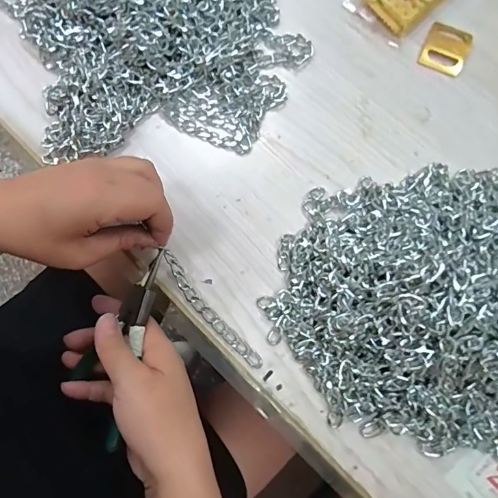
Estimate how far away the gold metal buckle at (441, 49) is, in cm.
38.1
